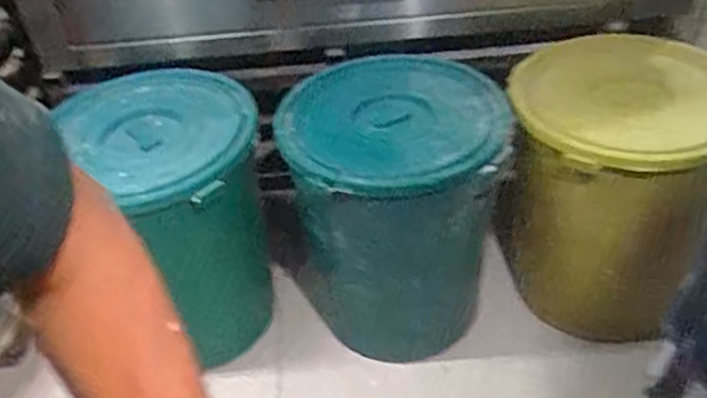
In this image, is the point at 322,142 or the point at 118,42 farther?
the point at 118,42

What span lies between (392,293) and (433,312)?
10.2 cm

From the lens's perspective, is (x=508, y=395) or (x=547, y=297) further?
(x=547, y=297)

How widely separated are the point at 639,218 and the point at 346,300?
0.60m

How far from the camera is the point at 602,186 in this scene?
4.105ft

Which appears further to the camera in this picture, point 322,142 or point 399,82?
point 399,82

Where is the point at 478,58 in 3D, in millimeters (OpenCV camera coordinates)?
(274, -308, 1538)

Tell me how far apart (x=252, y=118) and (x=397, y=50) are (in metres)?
0.35

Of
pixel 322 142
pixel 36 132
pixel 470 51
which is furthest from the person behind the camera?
pixel 470 51

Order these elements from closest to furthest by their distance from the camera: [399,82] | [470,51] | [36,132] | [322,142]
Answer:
1. [36,132]
2. [322,142]
3. [399,82]
4. [470,51]

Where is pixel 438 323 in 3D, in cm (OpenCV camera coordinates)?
(17.3, 25.2, 142.2)

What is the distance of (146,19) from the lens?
1.36 metres

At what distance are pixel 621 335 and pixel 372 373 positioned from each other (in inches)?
20.93

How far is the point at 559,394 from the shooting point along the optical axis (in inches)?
54.65

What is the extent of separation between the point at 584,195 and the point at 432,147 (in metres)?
0.30

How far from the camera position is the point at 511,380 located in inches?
56.45

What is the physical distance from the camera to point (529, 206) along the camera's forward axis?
1403mm

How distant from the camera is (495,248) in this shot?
1.55 metres

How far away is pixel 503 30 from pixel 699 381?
896 mm

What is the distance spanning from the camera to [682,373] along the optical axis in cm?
89.3

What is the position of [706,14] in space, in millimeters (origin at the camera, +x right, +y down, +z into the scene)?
(830, -435, 1650)

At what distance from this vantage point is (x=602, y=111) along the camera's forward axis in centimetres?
133.0

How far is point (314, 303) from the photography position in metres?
1.55
